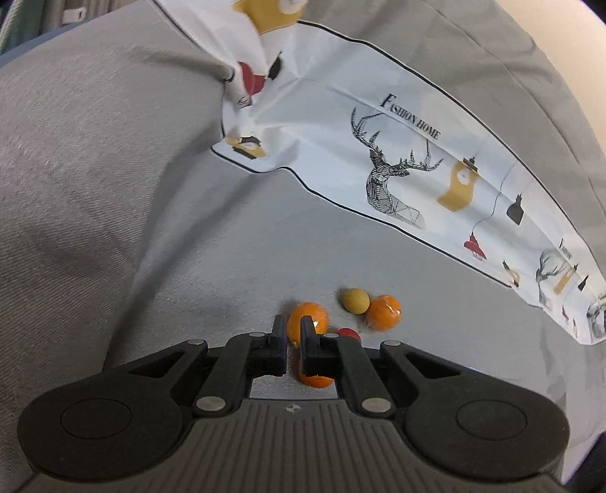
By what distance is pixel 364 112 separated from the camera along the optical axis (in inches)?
16.08

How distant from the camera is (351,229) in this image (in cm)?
36.3

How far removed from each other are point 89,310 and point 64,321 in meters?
0.018

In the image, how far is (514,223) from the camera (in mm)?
489

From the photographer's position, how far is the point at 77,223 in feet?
0.321

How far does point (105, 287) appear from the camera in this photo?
0.405ft

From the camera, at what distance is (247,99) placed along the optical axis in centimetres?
29.6

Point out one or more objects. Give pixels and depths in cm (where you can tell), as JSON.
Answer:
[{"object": "red tomato", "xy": [347, 334]}, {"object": "white printed cloth", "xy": [417, 171], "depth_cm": 45.2}, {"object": "small yellow fruit", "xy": [354, 300], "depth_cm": 28.4}]

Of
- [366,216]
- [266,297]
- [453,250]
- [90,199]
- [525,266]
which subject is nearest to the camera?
[90,199]

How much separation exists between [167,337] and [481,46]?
0.590 metres

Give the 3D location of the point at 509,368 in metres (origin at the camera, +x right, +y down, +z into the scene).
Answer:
(0.375, 0.201, 0.361)

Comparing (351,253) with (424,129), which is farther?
(424,129)

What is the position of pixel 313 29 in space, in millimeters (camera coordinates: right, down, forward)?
(24, -330, 318)

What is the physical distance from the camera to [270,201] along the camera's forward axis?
12.39 inches

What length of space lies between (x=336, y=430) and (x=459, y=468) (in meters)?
0.028

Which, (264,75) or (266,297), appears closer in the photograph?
(266,297)

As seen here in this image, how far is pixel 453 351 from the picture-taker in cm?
32.8

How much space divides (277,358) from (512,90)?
1.891 feet
